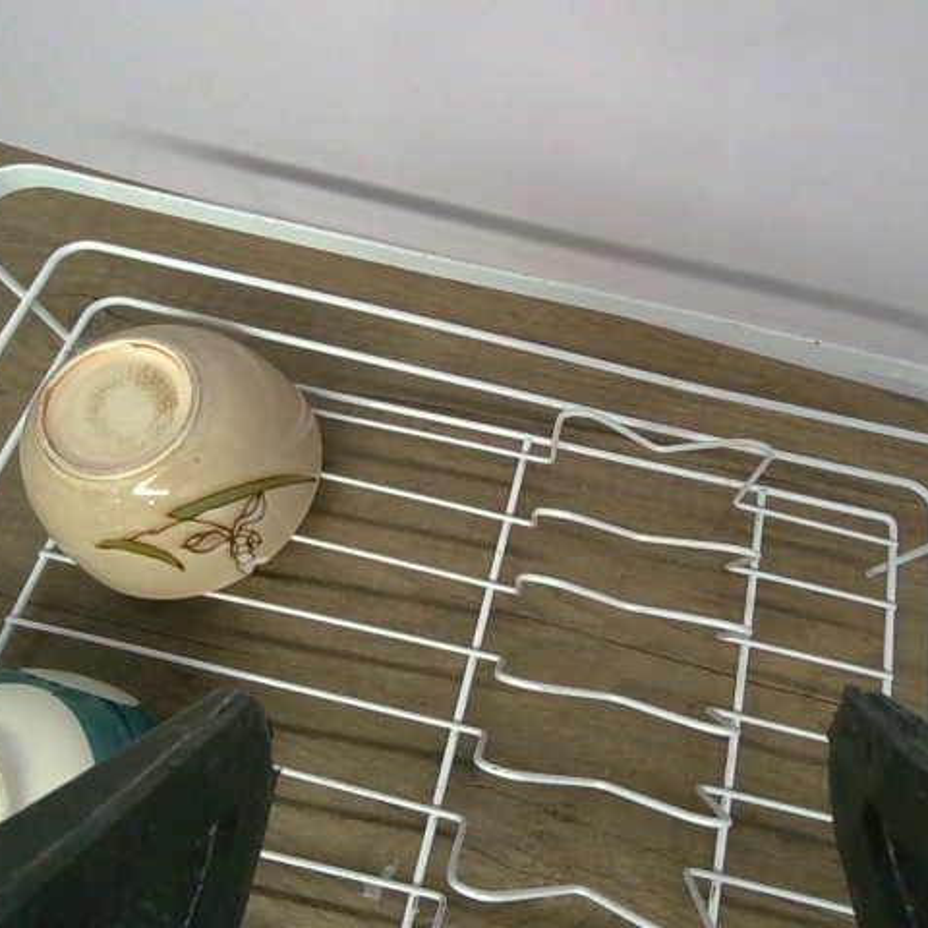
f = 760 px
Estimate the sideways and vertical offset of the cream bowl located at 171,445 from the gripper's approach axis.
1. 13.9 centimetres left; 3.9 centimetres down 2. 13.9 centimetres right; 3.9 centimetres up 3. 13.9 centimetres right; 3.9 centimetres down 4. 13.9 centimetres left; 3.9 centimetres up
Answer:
1
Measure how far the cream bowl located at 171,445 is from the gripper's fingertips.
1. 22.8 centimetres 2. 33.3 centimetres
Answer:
1
